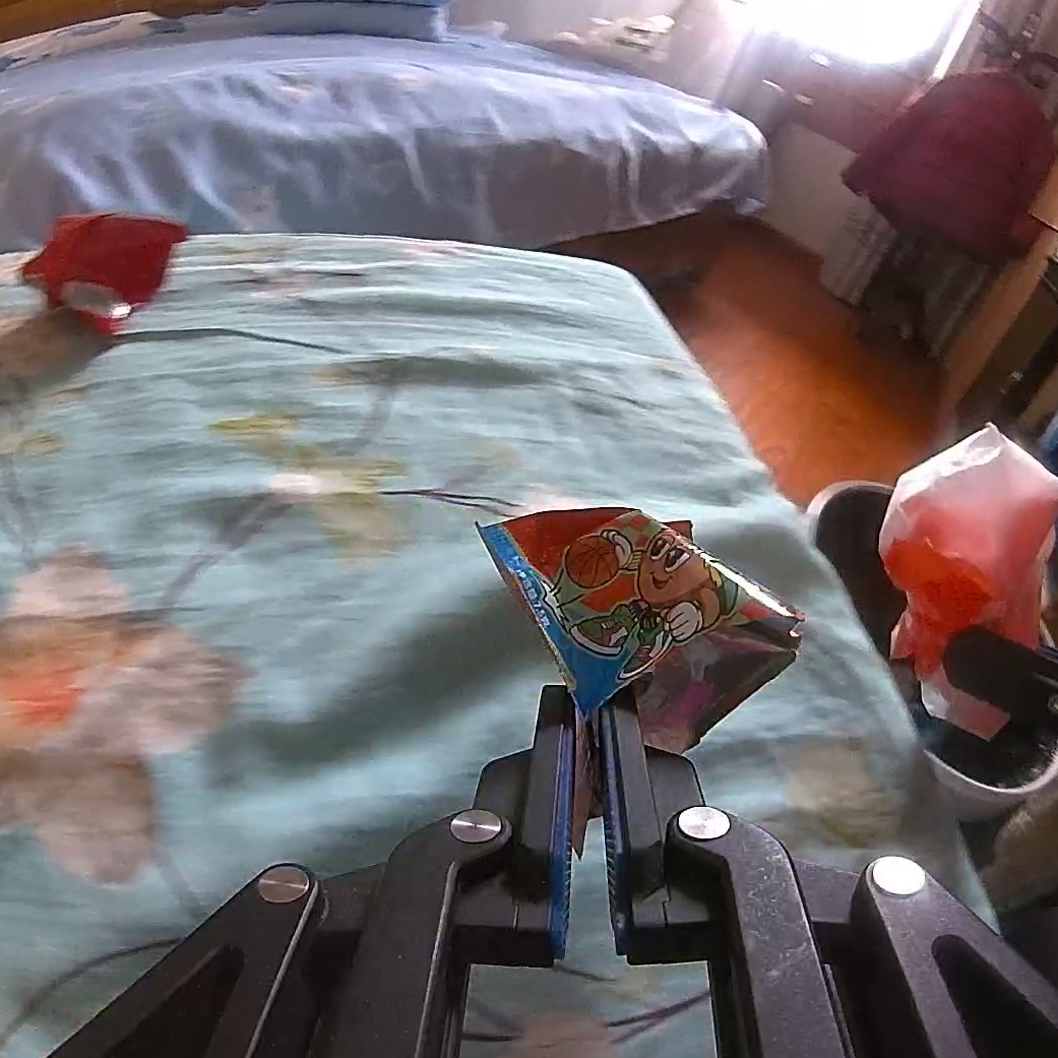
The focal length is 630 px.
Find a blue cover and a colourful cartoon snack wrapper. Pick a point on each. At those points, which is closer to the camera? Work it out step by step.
Blue cover: pixel (216, 129), depth: about 34.9 cm
Colourful cartoon snack wrapper: pixel (628, 602), depth: about 11.9 cm
Comparison: 11.9 < 34.9
Answer: colourful cartoon snack wrapper
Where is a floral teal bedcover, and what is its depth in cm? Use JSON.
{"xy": [148, 620], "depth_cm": 14.8}
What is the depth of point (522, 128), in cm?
63.9
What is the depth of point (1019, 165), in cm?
130.5
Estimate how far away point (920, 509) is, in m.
0.14
